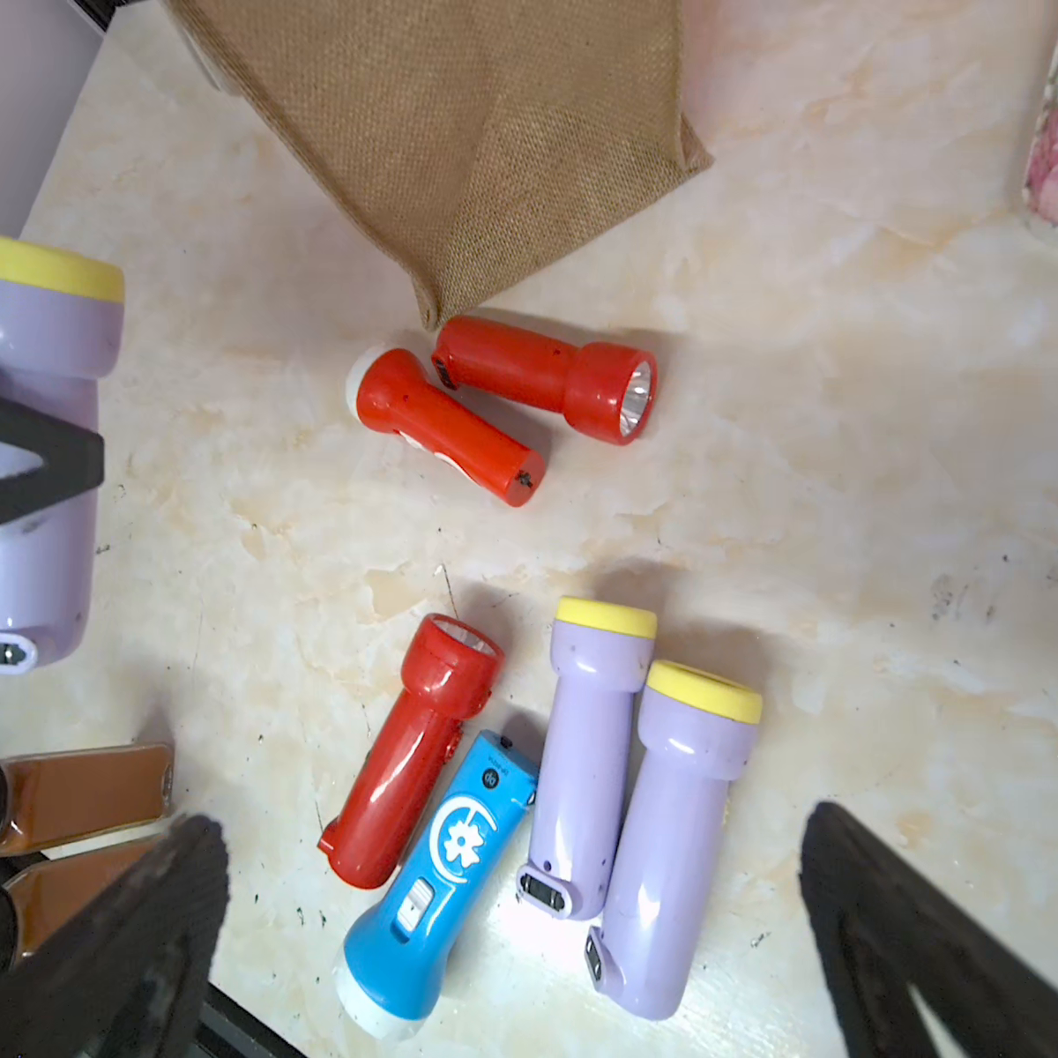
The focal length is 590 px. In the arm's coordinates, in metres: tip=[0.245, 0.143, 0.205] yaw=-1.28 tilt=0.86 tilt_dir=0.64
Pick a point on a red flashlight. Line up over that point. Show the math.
Red flashlight: pixel (455, 663)
Spot straight below the gripper: (662, 777)
Error right in the picture: about -0.090 m
Error up in the picture: about 0.042 m
Picture right, in the arm's axes = (cos(yaw), sin(yaw)) = (cos(-1.28), sin(-1.28)) = (0.287, -0.958)
Picture up, in the arm's axes = (-sin(yaw), cos(yaw)) = (0.958, 0.287)
Move = error right * picture right + error up * picture up = -0.090 * (0.287, -0.958) + 0.042 * (0.958, 0.287) = (0.014, 0.098) m
Target = tip + move = (0.245, 0.143) + (0.014, 0.098) = (0.259, 0.241) m
Length of the move = sqrt(0.014^2 + 0.098^2) = 0.099 m
Lined up already (within 0.02 m)? 0.099 >= 0.02, so no
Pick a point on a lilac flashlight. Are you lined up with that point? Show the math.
Lilac flashlight: pixel (601, 637)
Spot straight below the gripper: (662, 777)
Error right in the picture: about -0.021 m
Error up in the picture: about 0.051 m
Picture right, in the arm's axes = (cos(yaw), sin(yaw)) = (cos(-1.28), sin(-1.28)) = (0.287, -0.958)
Picture up, in the arm's axes = (-sin(yaw), cos(yaw)) = (0.958, 0.287)
Move = error right * picture right + error up * picture up = -0.021 * (0.287, -0.958) + 0.051 * (0.958, 0.287) = (0.043, 0.035) m
Target = tip + move = (0.245, 0.143) + (0.043, 0.035) = (0.288, 0.178) m
Length of the move = sqrt(0.043^2 + 0.035^2) = 0.055 m
Lined up (within 0.02 m)? 0.055 >= 0.02, so no
